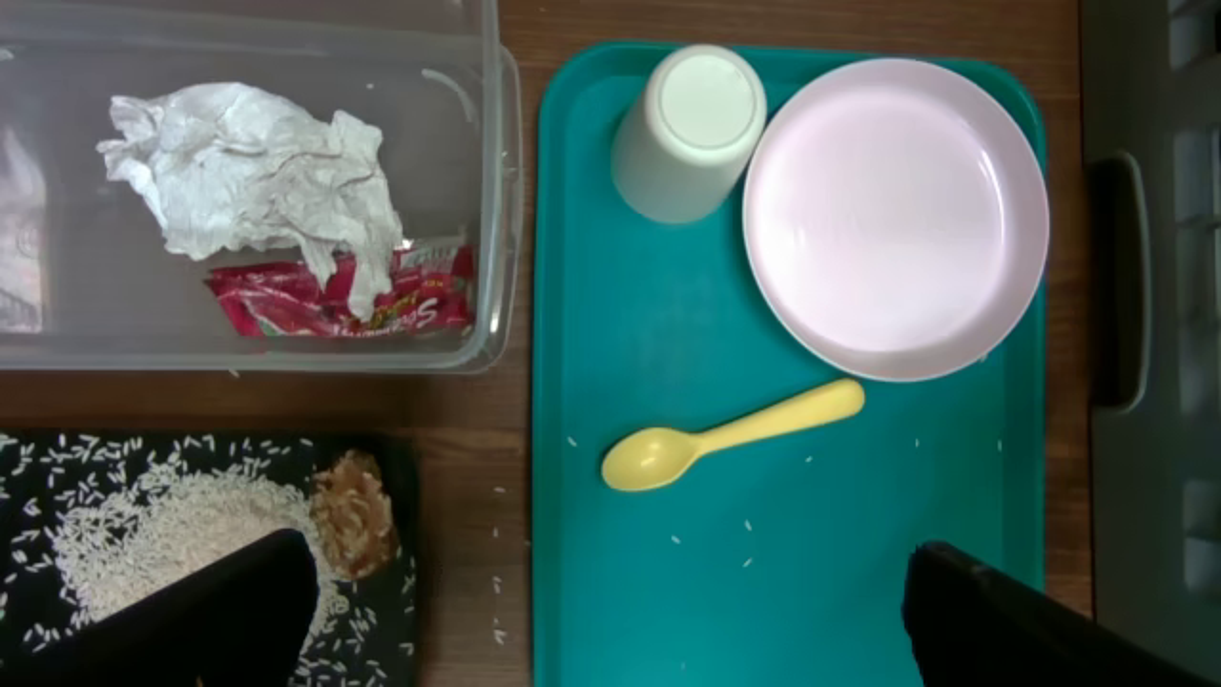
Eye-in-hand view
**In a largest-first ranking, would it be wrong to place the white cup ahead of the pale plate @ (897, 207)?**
yes

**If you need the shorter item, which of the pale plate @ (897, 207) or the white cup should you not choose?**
the pale plate

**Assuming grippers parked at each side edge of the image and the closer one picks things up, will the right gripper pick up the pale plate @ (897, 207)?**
yes

